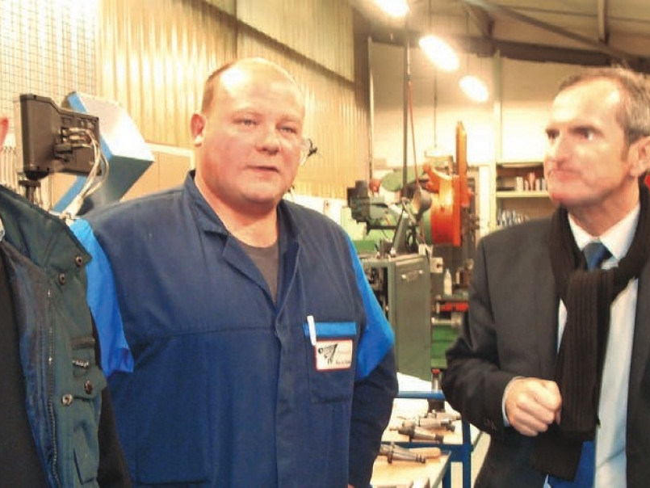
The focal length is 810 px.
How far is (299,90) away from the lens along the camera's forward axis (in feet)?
5.97

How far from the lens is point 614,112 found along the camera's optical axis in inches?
64.0

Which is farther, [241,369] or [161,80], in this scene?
[161,80]

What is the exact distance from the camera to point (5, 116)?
1.34 meters

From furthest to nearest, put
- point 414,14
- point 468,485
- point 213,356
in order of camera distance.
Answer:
point 414,14
point 468,485
point 213,356

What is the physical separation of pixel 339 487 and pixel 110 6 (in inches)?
184

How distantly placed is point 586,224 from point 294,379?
679 mm

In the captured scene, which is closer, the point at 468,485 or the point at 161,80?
the point at 468,485

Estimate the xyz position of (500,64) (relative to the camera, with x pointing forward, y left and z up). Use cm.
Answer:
(1188, -255, 262)

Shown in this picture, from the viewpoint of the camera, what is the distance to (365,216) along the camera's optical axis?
626 cm

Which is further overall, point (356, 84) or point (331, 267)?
point (356, 84)

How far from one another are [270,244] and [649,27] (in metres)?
10.1

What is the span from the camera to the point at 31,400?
46.8 inches

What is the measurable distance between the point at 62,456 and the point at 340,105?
9825 mm

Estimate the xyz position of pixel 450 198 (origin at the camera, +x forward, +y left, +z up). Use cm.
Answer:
(644, -100, 36)

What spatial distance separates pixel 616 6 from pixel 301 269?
8.87 metres

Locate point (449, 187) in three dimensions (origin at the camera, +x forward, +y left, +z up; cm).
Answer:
(644, -98, 45)

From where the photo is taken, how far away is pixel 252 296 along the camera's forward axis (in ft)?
5.39

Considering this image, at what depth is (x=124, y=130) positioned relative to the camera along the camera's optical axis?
7.82 ft

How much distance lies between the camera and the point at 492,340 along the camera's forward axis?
169 cm

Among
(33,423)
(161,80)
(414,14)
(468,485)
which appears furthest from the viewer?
(414,14)

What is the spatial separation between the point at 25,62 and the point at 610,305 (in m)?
3.86

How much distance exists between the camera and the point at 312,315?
1714 millimetres
